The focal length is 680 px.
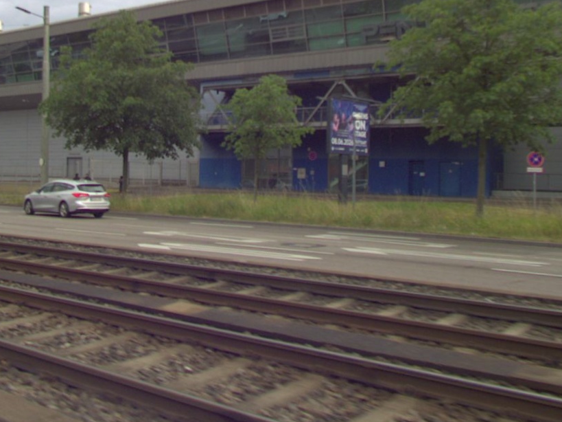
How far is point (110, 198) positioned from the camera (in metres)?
25.0

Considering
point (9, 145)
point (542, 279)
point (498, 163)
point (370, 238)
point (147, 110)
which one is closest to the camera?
point (542, 279)

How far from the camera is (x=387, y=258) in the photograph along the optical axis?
46.0 feet

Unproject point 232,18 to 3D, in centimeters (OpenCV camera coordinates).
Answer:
(-373, -1448, 5246)

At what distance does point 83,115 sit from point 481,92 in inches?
739

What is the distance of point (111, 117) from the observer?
3259cm

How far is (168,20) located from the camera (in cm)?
5539

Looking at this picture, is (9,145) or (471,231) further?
(9,145)

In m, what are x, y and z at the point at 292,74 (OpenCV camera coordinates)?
(0.81, -9.91, 51.43)

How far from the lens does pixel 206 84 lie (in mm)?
55809

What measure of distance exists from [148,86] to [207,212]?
8.97 m

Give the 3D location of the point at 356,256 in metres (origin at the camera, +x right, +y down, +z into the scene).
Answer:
(1.46, 0.87, 14.26)

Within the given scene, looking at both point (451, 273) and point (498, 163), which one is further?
point (498, 163)

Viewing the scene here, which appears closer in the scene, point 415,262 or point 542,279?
point 542,279

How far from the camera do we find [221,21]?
53077 millimetres

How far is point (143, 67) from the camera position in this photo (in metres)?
36.4

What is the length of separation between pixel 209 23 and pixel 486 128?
34.7 meters

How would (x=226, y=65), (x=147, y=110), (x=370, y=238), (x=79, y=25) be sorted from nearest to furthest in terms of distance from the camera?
(x=370, y=238) → (x=147, y=110) → (x=226, y=65) → (x=79, y=25)

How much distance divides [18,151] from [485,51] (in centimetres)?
6168

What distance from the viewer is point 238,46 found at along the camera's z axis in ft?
174

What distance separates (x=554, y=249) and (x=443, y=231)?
12.0 feet

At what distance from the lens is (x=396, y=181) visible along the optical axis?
4795cm

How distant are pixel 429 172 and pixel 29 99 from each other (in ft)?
137
